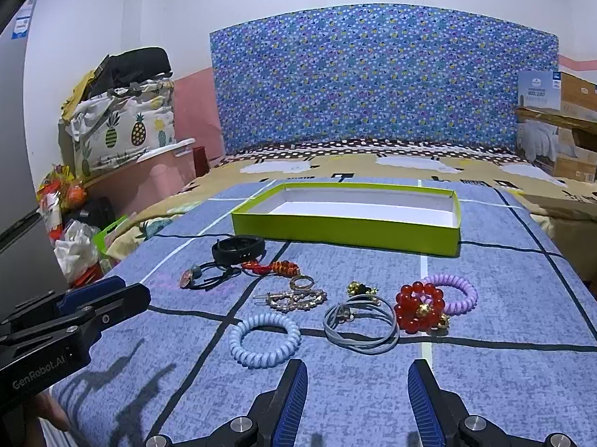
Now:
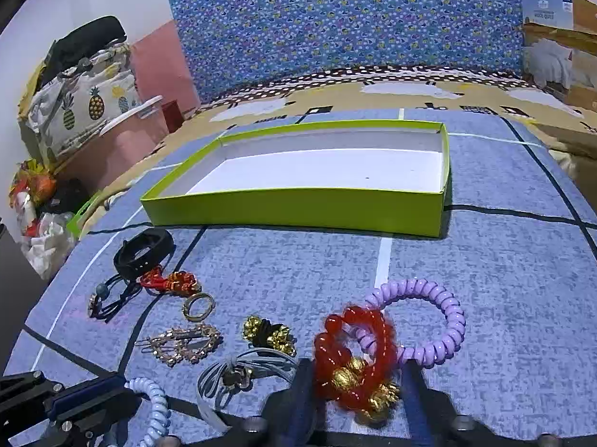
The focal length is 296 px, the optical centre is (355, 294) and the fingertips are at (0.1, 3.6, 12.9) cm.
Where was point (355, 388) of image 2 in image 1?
[429, 314]
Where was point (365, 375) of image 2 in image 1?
[433, 309]
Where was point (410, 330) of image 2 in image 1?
[445, 296]
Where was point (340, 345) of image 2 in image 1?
[415, 297]
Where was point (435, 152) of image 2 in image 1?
[447, 211]
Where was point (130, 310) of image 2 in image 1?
[234, 282]
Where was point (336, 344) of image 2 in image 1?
[411, 293]
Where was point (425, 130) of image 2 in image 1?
[441, 195]
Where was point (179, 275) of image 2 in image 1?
[283, 263]
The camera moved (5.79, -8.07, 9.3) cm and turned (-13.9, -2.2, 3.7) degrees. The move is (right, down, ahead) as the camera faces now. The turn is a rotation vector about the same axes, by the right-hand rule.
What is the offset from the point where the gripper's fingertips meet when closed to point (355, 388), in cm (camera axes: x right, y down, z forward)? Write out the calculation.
In image 1: (429, 314)
Lens distortion: small
Without the rotation = (429, 314) rotated by (13.9, 2.2, -3.7) degrees = (441, 236)
Parallax in y = 236 - 388 = -152 px
Pixels from centre = 236 - 294 = -58 px
Depth = (focal length × move down - pixels from centre × move ahead) / parallax = (296 × (-8.07) - (-58) × 9.3) / (-152) = (-2388.72 - (-539.4)) / (-152) = -1849.32 / (-152) = 12.2 cm
Right of the camera = (x - centre x) × depth / focal length = (355 - 355) × 12.2 / 296 = 0.0 cm
Down from the camera = (y - centre y) × depth / focal length = (388 - 294) × 12.2 / 296 = 3.9 cm
Offset = (right, down, depth) - fingertips = (0.0, 3.9, 12.2) - (0.1, 3.6, 12.9) = (-0.1, 0.3, -0.7) cm
If I closed now, would that point be between the fingertips? yes
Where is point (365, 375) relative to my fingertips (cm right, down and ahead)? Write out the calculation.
In image 1: (433, 309)
Lens distortion: small
Without the rotation = (433, 309) rotated by (13.9, 2.2, -3.7) degrees = (445, 231)
Parallax in y = 231 - 375 = -144 px
Pixels from centre = 231 - 294 = -63 px
Depth = (focal length × move down - pixels from centre × move ahead) / parallax = (296 × (-8.07) - (-63) × 9.3) / (-144) = (-2388.72 - (-585.9)) / (-144) = -1802.82 / (-144) = 12.5 cm
Right of the camera = (x - centre x) × depth / focal length = (365 - 355) × 12.5 / 296 = 0.4 cm
Down from the camera = (y - centre y) × depth / focal length = (375 - 294) × 12.5 / 296 = 3.4 cm
Offset = (right, down, depth) - fingertips = (0.4, 3.4, 12.5) - (0.1, 3.6, 12.9) = (0.3, -0.2, -0.4) cm
If I closed now, would that point be between the fingertips? yes
